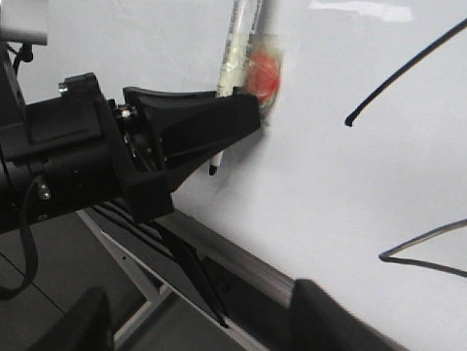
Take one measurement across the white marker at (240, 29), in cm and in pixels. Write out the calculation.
True span ≈ 1.4 cm
Opposite edges: (229, 27), (254, 33)
Span in pixels = √((254 - 229)² + (33 - 27)²) = 26 px
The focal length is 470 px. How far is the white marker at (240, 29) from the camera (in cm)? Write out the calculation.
Depth = focal length × true span / span in pixels = 470 × 1.4 / 26 = 25.3 cm
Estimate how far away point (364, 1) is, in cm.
23.4
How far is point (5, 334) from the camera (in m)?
1.17
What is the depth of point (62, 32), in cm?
48.5
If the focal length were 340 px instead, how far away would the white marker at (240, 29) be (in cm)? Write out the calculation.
Depth = focal length × true span / span in pixels = 340 × 1.4 / 26 = 18.3 cm
